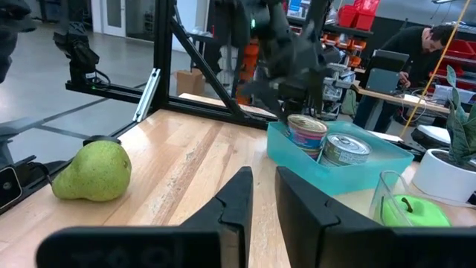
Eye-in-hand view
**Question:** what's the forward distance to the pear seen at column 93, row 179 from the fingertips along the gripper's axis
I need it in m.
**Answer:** I'd say 0.158 m.

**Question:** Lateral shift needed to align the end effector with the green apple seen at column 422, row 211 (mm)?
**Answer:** 199 mm to the right, roughly.

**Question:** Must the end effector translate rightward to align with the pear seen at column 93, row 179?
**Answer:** Nope.

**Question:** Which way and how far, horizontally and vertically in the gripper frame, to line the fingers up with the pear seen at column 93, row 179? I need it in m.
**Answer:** Move 0.188 m to the left and 0.097 m down.

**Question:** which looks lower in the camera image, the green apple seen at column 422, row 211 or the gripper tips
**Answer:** In the camera image, the green apple seen at column 422, row 211 appears lower than the gripper tips.

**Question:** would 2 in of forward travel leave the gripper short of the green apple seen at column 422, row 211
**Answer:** Yep.

